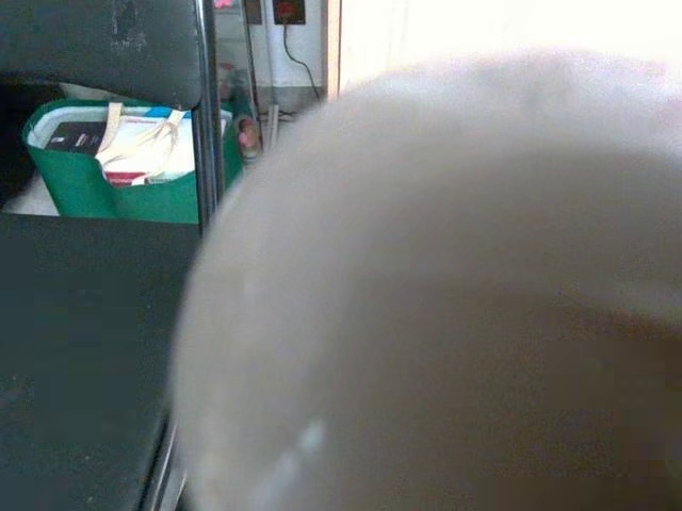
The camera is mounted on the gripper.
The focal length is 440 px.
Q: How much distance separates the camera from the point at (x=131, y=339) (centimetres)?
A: Roughly 38.0 cm.
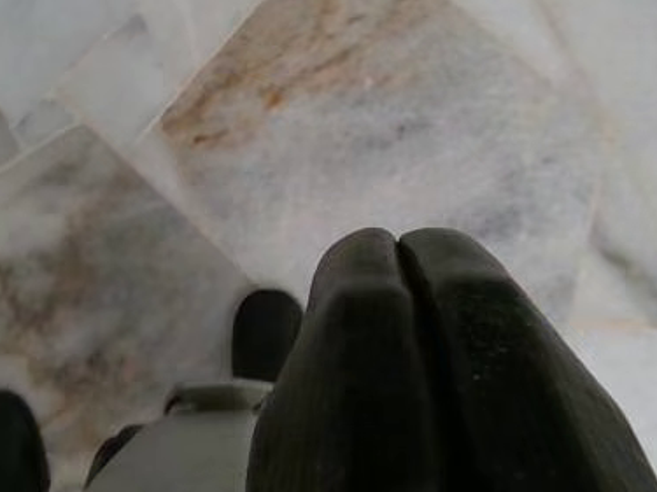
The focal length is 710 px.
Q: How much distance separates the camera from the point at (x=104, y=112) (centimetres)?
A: Roughly 66.0 cm.
